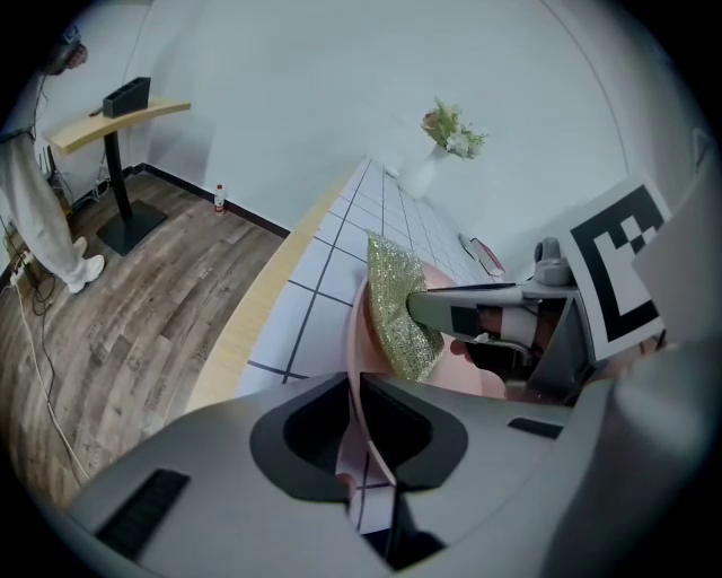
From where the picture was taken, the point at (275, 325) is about 11cm away.
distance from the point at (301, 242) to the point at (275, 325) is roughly 9cm
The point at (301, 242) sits 16cm from the camera.
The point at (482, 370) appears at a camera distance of 19cm.
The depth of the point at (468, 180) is 69cm.
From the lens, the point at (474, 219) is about 83cm away.
